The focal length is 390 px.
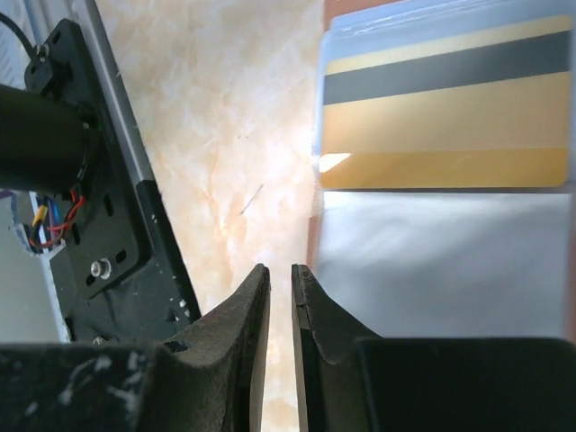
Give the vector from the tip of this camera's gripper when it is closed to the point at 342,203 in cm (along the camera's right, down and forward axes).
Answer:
(2.7, -2.7, 2.5)

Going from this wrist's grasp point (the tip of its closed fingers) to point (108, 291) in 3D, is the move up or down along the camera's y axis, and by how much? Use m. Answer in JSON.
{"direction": "down", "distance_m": 0.028}

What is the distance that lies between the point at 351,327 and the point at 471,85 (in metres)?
0.107

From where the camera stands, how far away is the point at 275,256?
192 millimetres

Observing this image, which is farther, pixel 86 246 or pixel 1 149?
pixel 86 246

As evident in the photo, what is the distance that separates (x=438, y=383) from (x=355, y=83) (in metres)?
0.154

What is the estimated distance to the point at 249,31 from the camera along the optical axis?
206 millimetres

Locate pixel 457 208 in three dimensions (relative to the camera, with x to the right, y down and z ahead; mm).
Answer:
(63, -3, 144)

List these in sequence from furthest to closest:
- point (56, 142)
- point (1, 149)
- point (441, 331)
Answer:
point (56, 142) → point (1, 149) → point (441, 331)

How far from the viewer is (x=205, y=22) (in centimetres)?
22.4

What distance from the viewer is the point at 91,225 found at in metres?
0.257

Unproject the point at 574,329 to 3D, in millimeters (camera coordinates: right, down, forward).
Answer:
(96, 38, 127)

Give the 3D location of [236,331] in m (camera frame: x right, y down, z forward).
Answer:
(-0.011, 0.025, 0.084)

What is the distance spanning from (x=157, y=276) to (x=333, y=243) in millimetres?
117

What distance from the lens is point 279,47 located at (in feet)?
0.642

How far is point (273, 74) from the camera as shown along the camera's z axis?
0.197m

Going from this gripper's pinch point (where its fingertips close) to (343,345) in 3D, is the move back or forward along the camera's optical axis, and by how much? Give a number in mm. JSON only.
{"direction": "back", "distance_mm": 74}

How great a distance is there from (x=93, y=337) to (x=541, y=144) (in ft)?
0.888

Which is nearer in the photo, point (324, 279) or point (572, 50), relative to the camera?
point (572, 50)

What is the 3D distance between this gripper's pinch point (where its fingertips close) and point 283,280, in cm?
4.2

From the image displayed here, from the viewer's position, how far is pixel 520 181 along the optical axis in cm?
13.4

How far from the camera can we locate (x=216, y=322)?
89 millimetres

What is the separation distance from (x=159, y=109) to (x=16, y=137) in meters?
0.080

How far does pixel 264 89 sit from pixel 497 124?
0.112 m

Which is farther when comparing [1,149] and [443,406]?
[1,149]

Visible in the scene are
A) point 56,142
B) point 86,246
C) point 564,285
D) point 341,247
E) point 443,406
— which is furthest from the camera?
point 86,246

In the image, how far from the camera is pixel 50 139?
9.22 inches
